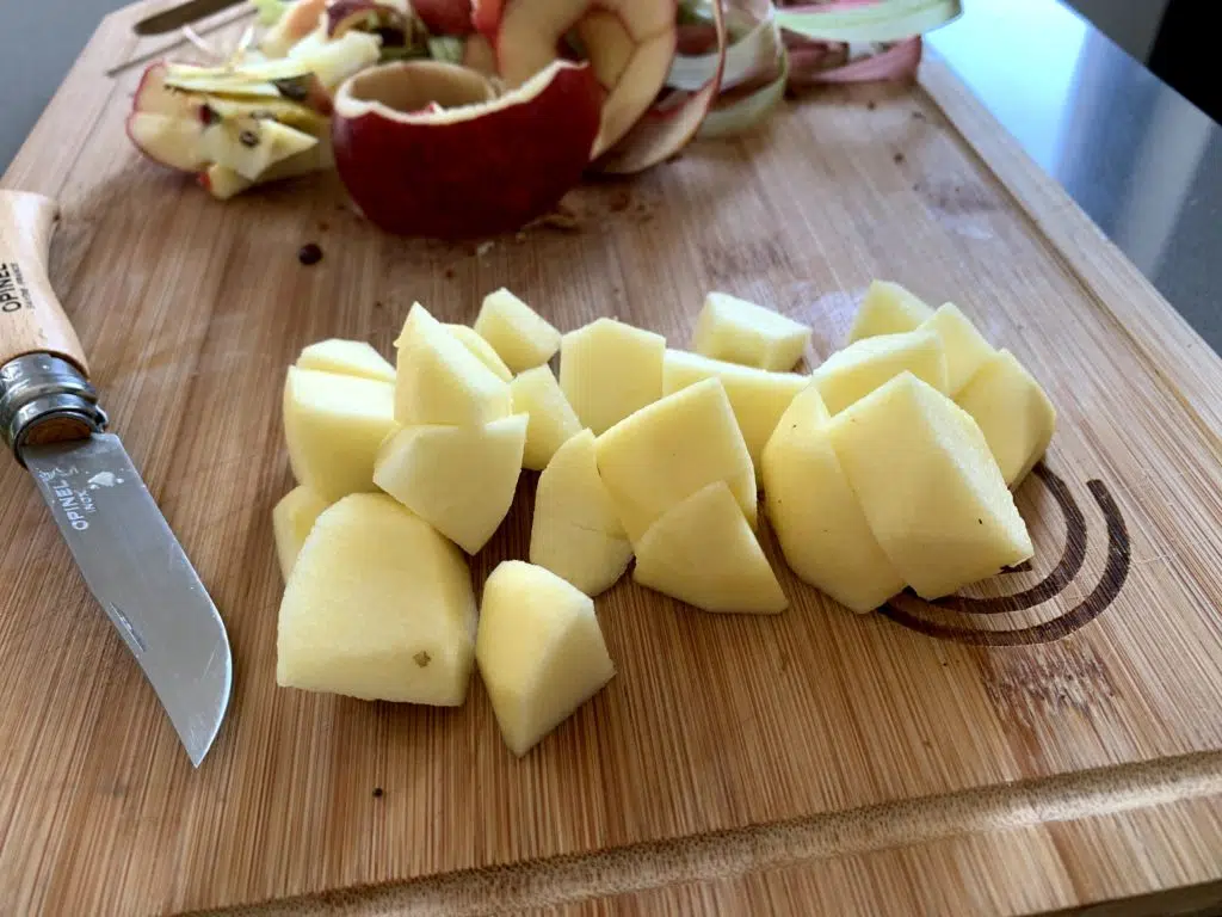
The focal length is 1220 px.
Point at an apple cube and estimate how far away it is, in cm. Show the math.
Location: (821, 512)
Edges: (784, 412), (863, 610)
Apparent size = √((863 − 784)² + (610 − 412)²) = 213 px
True size ≈ 4.3 cm
Depth = focal length × true size ÷ apparent size = 1220 × 4.3 ÷ 213 = 24.6 cm
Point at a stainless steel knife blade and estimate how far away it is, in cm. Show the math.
Location: (141, 579)
Edges: (65, 443), (218, 728)
Apparent size = √((218 − 65)² + (728 − 443)²) = 323 px
True size ≈ 6.7 cm
Depth = focal length × true size ÷ apparent size = 1220 × 6.7 ÷ 323 = 25.3 cm
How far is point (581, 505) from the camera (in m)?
0.26
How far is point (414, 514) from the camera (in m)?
0.25
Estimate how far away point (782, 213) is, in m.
0.36
